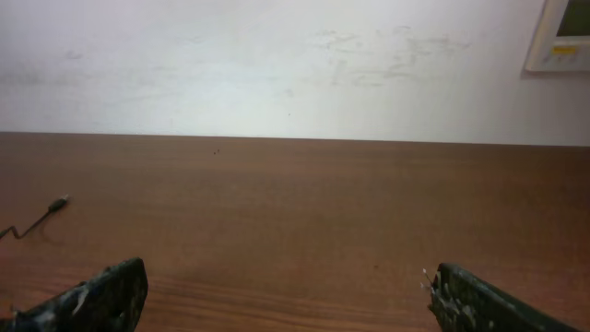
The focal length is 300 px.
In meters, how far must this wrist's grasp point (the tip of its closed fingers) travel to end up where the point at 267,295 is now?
0.221

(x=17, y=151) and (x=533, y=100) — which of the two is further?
(x=17, y=151)

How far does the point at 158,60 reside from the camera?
0.601m

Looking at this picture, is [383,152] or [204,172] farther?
[383,152]

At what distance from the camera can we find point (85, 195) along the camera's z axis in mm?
465

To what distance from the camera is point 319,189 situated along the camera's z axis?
46.3 cm

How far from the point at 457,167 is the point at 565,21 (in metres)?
0.275

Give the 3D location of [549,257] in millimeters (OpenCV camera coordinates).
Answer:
(282, 101, 325)

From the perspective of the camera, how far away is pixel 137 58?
0.606 meters

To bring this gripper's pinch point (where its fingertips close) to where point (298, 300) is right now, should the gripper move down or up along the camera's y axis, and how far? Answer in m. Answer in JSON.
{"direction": "down", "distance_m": 0.095}

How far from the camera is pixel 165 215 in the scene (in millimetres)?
415

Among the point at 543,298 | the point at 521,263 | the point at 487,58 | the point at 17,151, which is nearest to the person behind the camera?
the point at 543,298

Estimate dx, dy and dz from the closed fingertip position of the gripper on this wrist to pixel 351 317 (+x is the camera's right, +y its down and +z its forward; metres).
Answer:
(0.054, 0.103, 0.176)

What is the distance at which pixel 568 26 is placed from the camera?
46.9 centimetres

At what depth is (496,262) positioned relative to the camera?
32.2 centimetres

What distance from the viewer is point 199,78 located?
0.608 meters

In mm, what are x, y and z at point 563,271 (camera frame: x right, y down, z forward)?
(282, 110, 308)

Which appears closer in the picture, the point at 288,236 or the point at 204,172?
the point at 288,236

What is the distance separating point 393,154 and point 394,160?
2.6 cm

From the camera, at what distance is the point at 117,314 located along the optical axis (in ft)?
0.265

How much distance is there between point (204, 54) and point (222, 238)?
0.384 m

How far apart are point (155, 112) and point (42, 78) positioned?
0.260 metres

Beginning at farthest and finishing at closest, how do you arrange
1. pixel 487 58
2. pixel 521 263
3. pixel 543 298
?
pixel 487 58 → pixel 521 263 → pixel 543 298

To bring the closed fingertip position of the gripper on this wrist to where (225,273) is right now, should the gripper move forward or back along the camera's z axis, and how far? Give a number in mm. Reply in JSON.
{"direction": "forward", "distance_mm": 226}

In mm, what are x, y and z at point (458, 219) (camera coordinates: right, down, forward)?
(216, 70, 387)

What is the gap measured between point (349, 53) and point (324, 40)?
53mm

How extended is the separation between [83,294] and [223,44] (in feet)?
1.878
